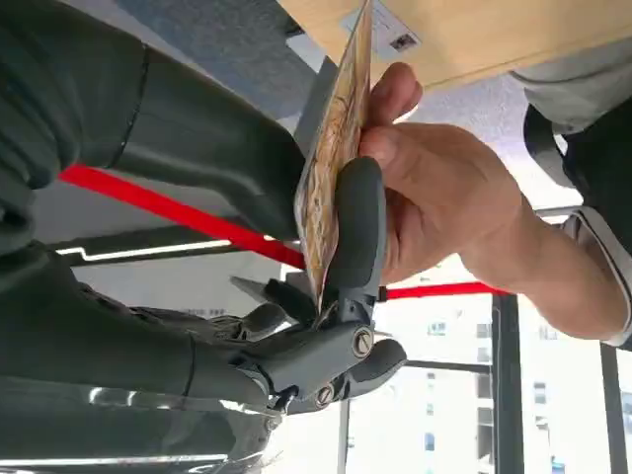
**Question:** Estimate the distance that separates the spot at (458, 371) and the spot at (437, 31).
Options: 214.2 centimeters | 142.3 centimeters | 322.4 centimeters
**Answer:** 322.4 centimeters

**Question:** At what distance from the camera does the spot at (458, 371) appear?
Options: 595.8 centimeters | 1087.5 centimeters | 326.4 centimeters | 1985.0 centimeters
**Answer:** 326.4 centimeters

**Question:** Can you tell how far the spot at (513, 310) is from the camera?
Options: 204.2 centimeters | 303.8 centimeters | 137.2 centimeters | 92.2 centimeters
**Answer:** 303.8 centimeters

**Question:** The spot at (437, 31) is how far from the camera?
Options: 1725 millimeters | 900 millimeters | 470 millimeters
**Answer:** 470 millimeters

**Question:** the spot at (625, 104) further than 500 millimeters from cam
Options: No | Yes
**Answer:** Yes

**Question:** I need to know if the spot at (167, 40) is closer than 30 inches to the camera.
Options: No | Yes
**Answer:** No

